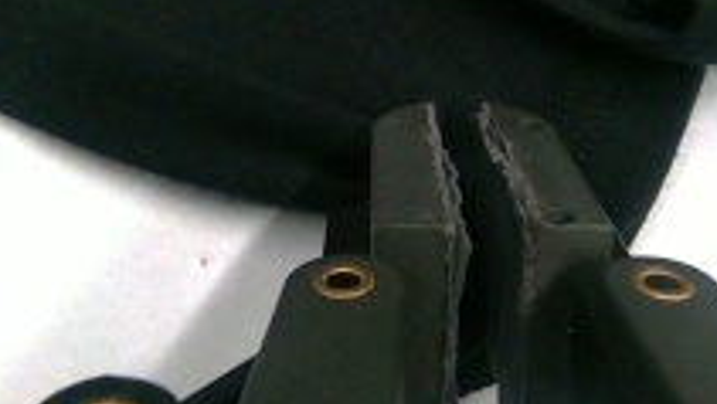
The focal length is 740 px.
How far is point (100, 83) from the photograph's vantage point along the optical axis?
103 mm

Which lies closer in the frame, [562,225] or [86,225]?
[562,225]

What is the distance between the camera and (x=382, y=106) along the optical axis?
0.106 metres

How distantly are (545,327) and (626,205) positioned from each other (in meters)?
0.032

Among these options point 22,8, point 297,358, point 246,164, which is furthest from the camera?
point 22,8

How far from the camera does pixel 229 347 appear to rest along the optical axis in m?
0.109

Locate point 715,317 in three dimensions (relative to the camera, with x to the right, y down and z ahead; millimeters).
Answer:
(32, 10, 65)

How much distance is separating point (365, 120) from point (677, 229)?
52 mm

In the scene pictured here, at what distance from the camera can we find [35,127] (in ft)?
0.398

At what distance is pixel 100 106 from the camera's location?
103mm

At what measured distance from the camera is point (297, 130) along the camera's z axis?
100mm

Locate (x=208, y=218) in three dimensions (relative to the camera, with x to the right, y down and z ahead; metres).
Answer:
(-0.020, 0.002, 0.100)

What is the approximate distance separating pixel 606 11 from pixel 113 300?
8.3 cm

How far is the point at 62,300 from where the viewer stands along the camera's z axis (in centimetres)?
11.2

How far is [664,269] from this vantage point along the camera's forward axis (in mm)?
72

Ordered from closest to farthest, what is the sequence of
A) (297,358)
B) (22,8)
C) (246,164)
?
(297,358)
(246,164)
(22,8)

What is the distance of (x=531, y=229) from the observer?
0.077m

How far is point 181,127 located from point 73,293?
3.2 centimetres

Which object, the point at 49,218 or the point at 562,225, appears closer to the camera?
the point at 562,225

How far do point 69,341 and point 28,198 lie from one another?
0.024 metres

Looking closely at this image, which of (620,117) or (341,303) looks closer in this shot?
(341,303)

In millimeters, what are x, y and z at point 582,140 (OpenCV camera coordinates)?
(32, -9, 103)

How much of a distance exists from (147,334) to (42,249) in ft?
0.070
